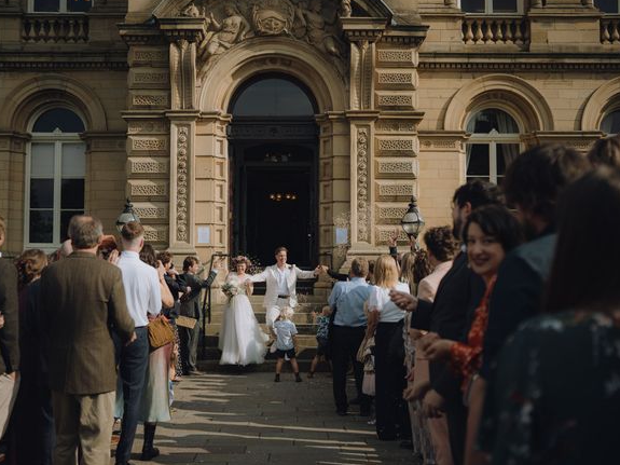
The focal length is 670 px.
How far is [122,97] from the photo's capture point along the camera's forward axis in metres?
16.7

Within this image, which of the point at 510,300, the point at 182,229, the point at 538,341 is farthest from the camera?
the point at 182,229

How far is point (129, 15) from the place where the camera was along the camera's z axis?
1521 cm

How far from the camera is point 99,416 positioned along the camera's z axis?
527 cm

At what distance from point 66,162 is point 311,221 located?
6.64m

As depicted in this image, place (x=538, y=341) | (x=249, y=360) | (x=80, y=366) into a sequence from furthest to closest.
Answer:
(x=249, y=360) > (x=80, y=366) > (x=538, y=341)

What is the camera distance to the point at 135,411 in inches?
254

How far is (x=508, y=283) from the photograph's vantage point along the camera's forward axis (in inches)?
101

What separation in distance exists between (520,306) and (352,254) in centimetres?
1214

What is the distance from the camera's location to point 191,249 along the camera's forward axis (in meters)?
14.7

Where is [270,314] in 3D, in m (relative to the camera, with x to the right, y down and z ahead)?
(-0.76, 1.57, 12.70)

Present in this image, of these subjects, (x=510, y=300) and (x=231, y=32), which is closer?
(x=510, y=300)

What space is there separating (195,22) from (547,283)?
14.0 metres

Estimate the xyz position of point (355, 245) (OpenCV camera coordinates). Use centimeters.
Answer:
(100, 29, 1476)

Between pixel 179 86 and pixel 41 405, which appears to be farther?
pixel 179 86

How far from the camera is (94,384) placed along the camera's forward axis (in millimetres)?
5223

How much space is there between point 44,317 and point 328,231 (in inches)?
407

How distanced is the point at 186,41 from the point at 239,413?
8990mm

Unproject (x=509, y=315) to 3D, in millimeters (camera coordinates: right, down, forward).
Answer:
(761, 317, 2552)

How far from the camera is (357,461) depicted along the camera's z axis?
7036 millimetres

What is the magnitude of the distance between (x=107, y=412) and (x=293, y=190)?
17877 millimetres

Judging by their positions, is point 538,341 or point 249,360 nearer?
point 538,341

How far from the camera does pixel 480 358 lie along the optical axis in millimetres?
3437
